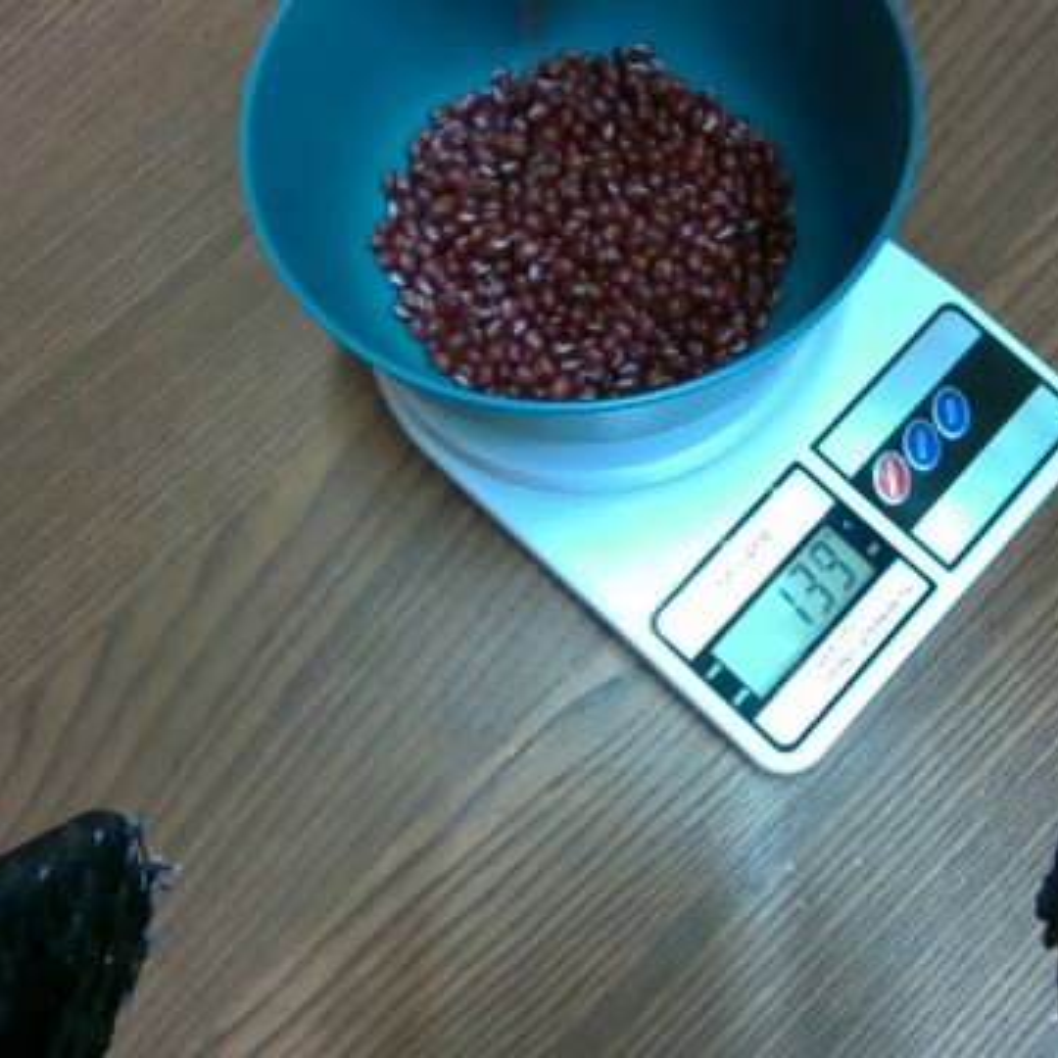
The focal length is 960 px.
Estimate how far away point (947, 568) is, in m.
0.28
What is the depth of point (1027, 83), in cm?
34.7
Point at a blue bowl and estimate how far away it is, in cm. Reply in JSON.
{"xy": [806, 60], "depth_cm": 27.1}
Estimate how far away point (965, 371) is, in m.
0.29
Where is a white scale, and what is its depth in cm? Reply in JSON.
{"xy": [774, 539], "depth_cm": 28.1}
